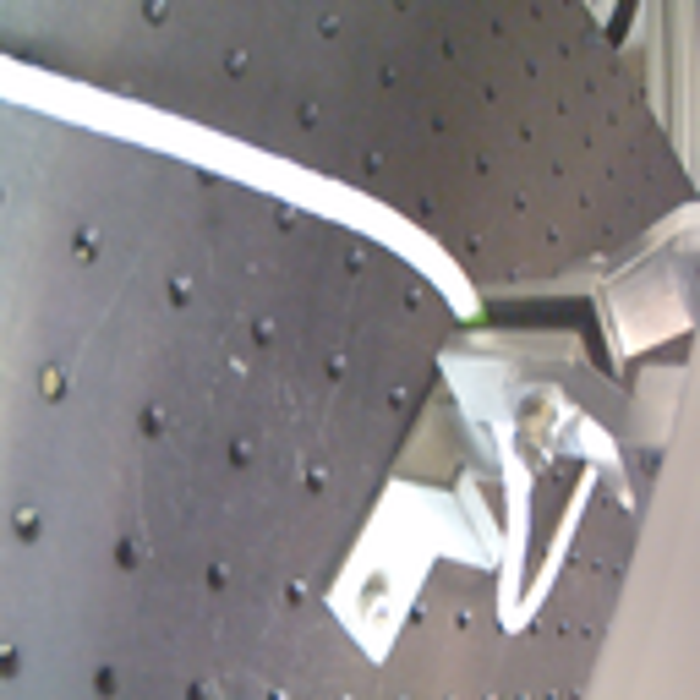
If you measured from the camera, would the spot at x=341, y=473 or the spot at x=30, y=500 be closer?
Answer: The spot at x=30, y=500.
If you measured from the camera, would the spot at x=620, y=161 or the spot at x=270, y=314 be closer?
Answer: The spot at x=270, y=314.
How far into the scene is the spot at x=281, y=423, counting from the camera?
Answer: Roughly 0.158 m.
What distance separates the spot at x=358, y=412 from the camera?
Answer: Roughly 0.174 m.
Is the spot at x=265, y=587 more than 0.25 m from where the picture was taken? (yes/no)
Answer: No.
